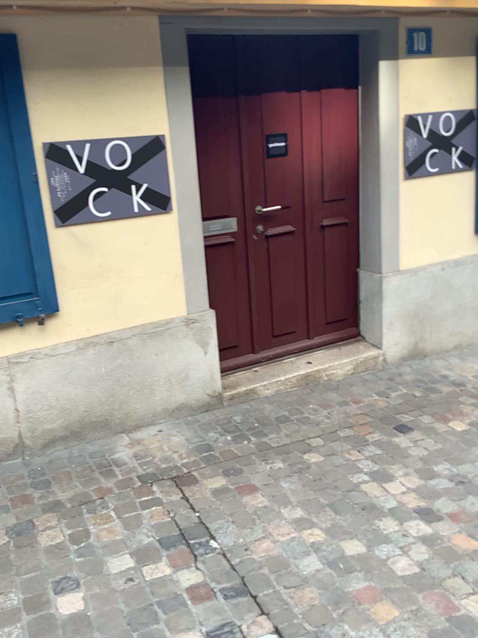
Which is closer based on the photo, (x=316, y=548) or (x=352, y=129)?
(x=316, y=548)

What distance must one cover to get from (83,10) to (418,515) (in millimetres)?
2506

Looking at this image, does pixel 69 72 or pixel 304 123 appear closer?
pixel 69 72

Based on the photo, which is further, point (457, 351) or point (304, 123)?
point (457, 351)

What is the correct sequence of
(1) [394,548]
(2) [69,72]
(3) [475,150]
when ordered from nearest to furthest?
(1) [394,548], (2) [69,72], (3) [475,150]

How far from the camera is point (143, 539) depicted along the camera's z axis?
247 cm

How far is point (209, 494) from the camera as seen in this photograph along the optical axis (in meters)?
2.77

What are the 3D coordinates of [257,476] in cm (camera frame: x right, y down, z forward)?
(8, 72, 292)

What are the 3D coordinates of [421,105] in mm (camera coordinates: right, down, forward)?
(1145, -1336, 3930)

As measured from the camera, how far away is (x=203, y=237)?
3606mm

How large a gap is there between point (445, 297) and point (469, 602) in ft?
8.50

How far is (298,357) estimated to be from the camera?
4087 millimetres

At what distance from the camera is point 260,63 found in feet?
11.6

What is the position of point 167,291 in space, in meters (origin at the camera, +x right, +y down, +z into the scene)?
(-0.38, -0.15, 3.35)

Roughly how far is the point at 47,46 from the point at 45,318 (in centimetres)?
124

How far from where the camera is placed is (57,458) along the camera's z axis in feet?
10.1

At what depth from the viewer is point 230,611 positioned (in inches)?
82.8

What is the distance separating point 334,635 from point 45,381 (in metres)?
1.79

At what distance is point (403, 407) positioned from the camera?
3.60 m

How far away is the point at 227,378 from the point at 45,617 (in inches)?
76.3

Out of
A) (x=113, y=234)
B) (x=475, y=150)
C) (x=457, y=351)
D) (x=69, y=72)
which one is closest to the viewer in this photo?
(x=69, y=72)

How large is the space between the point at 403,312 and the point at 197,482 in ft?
6.60

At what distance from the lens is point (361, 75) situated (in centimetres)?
375
